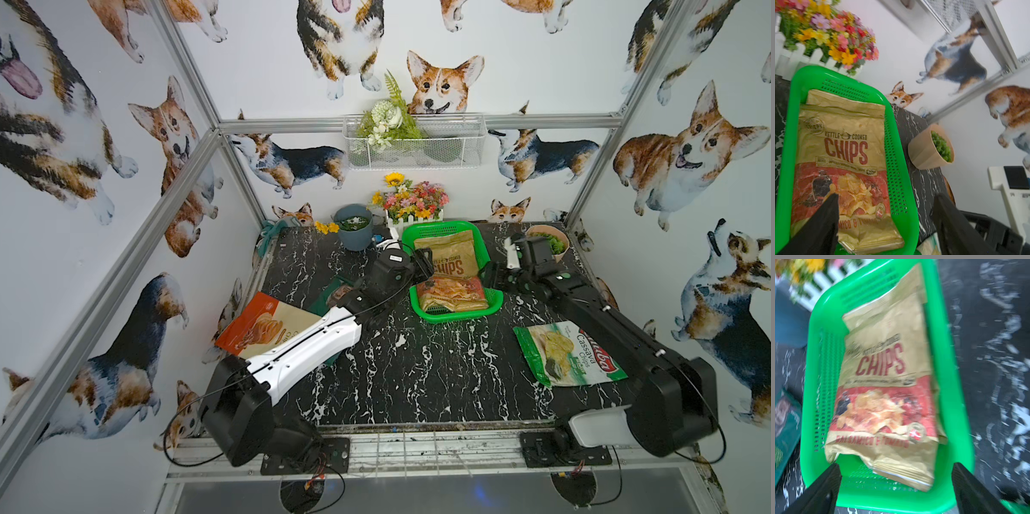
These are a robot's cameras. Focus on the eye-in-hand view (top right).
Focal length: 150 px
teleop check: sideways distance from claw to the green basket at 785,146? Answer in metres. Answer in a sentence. Seen from the wrist camera, the green basket at 785,146 is offset from the fingertips by 0.158 metres left.
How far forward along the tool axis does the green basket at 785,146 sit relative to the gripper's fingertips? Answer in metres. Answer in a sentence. The green basket at 785,146 lies ahead of the gripper tips, along the gripper axis, by 0.127 metres.
